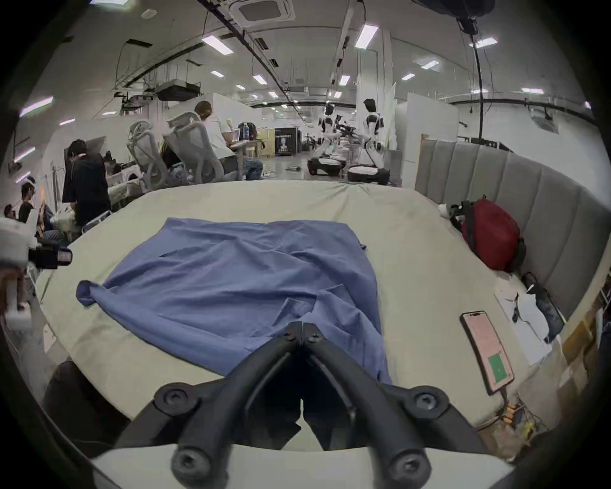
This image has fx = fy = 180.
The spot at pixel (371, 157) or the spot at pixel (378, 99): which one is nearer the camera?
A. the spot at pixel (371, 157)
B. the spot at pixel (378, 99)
A
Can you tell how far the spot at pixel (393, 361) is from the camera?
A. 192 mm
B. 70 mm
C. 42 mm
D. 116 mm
A
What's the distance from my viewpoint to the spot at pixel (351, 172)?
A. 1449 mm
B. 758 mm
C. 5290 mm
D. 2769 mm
D
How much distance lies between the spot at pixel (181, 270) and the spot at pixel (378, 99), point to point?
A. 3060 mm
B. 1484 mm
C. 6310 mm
C
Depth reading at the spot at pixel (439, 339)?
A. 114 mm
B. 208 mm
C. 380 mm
B
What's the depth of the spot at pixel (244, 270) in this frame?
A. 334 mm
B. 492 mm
A
